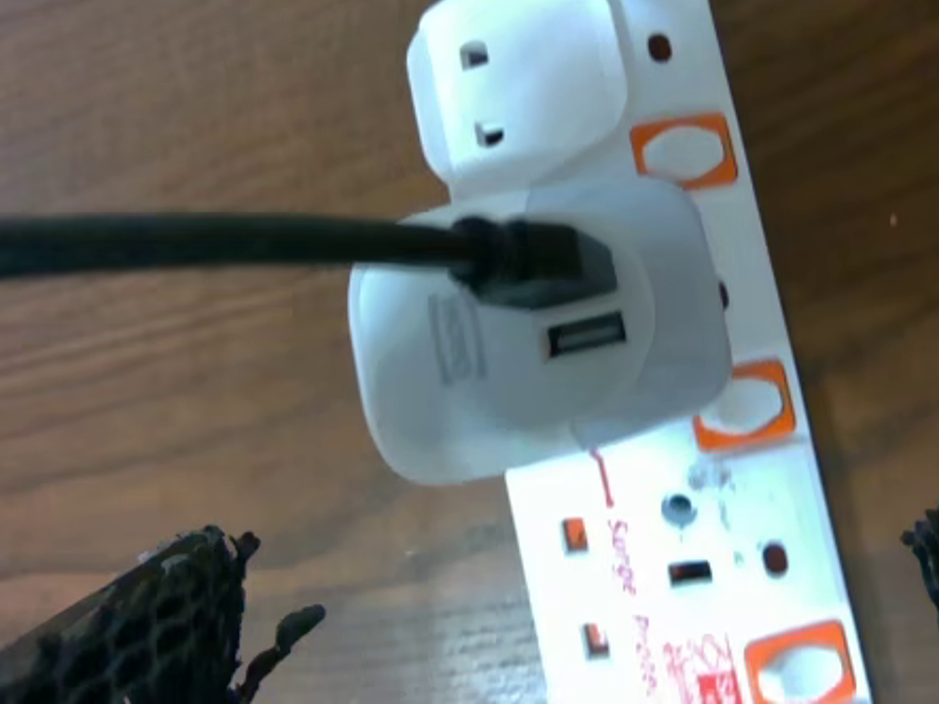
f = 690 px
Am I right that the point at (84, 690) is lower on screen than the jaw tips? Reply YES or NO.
YES.
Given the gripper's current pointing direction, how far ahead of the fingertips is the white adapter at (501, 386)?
For the fingertips to be even with the white adapter at (501, 386), the arm must advance 3.0 centimetres.
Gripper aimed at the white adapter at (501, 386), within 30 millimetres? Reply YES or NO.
YES
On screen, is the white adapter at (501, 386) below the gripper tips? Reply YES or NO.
NO.
